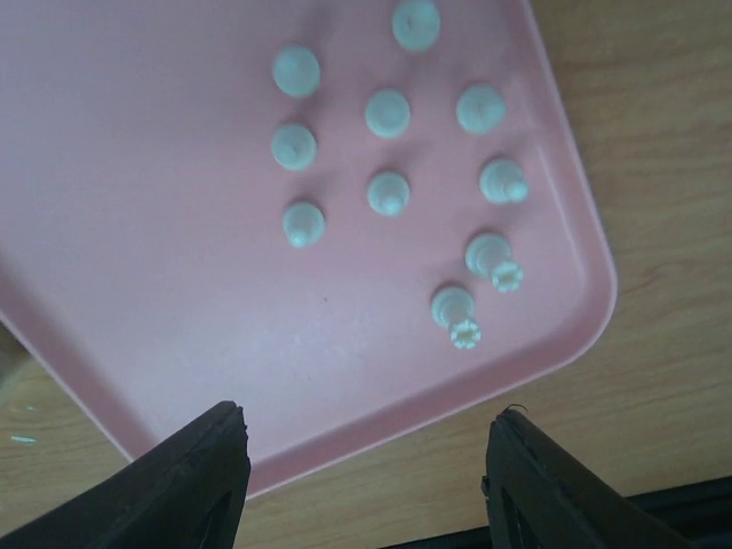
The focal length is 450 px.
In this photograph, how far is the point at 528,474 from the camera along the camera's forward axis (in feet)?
0.232

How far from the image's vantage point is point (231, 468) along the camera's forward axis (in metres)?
0.084

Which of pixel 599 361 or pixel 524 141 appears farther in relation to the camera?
pixel 599 361

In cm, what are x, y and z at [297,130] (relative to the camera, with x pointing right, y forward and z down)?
(-2.5, 16.1, -5.1)

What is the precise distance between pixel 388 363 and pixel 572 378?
8.7 centimetres

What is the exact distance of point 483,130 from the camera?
160 millimetres

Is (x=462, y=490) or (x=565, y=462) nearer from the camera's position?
(x=565, y=462)

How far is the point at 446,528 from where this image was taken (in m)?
0.238

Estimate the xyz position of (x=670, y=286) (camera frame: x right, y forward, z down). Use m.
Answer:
(0.132, 0.192, 0.005)

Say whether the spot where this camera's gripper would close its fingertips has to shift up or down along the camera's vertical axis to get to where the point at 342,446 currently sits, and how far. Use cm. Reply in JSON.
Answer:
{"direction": "down", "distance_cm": 4.6}

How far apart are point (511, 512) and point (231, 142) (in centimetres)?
14.5

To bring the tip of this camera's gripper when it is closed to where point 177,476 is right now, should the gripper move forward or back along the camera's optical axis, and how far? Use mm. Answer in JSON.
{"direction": "back", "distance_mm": 33}

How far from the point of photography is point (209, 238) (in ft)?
0.577

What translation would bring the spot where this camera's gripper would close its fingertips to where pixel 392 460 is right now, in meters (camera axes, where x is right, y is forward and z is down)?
(0.012, 0.126, 0.058)

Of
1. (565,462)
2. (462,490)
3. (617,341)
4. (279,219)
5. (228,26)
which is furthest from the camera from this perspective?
(462,490)

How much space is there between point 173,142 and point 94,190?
1.44 inches

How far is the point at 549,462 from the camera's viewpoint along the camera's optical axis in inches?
2.64

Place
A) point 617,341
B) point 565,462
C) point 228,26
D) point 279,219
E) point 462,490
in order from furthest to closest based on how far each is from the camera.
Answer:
point 462,490, point 617,341, point 279,219, point 228,26, point 565,462

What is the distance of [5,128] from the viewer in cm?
15.9

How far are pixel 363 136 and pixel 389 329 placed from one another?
8.0 cm

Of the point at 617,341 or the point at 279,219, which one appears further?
the point at 617,341

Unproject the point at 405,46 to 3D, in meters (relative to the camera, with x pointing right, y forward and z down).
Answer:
(0.013, 0.151, -0.077)

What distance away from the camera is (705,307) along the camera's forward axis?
19.6cm

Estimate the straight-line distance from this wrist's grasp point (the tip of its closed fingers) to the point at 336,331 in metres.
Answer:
0.098

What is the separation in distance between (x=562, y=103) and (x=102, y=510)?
0.162 metres

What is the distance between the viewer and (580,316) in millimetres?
190
